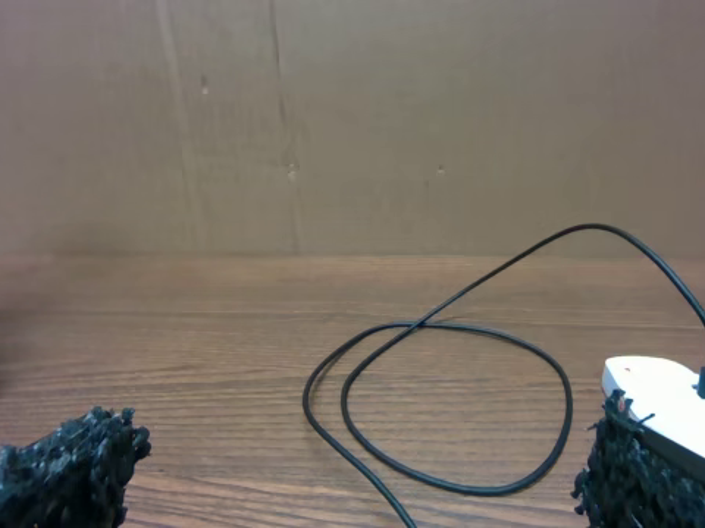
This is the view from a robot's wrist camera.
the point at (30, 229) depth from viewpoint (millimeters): 724
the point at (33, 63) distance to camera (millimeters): 620
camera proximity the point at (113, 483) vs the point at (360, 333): point at (113, 483)
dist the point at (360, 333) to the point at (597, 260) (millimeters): 327
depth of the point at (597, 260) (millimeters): 584
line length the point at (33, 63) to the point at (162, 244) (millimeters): 279
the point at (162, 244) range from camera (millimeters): 699
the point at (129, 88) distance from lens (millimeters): 613
